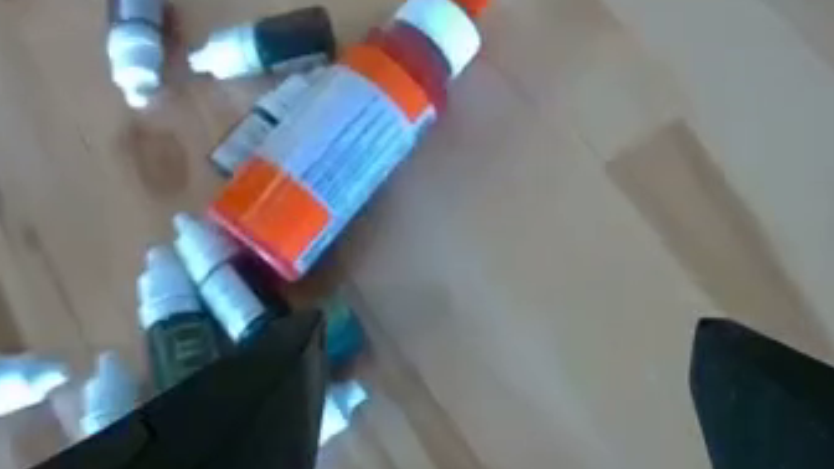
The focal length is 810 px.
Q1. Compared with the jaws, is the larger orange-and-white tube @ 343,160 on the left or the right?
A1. That's left.

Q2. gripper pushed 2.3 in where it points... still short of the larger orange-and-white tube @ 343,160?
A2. Yes

